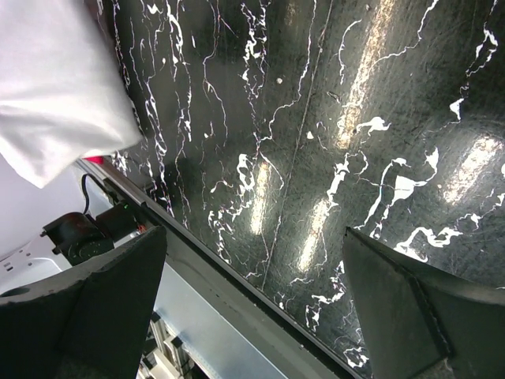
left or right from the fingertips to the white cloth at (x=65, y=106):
left
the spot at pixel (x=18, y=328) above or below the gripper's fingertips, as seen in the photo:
below
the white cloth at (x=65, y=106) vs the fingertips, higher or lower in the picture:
higher
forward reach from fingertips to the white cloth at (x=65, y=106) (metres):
0.238
